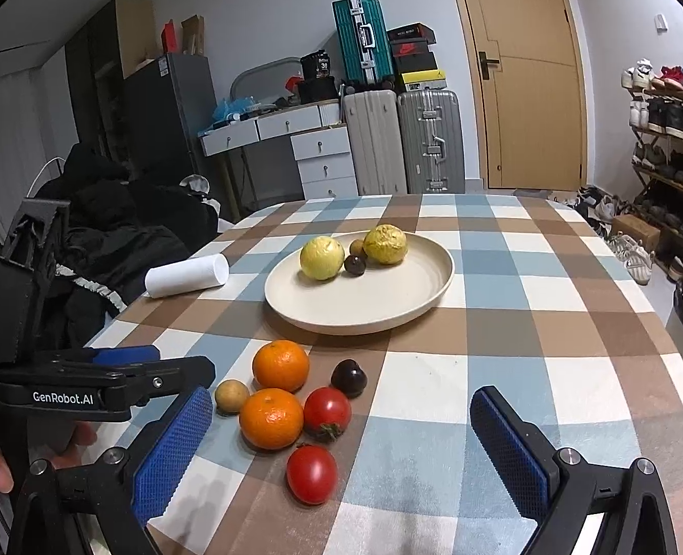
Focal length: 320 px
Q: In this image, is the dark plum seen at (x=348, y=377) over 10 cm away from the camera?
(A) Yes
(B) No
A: (A) Yes
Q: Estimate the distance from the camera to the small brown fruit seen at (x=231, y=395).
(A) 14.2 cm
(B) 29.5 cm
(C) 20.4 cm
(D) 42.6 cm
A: (C) 20.4 cm
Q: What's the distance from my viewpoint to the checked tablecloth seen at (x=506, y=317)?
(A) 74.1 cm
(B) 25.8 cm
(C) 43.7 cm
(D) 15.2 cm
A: (B) 25.8 cm
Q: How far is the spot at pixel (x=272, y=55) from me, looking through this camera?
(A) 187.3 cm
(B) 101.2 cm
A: (A) 187.3 cm
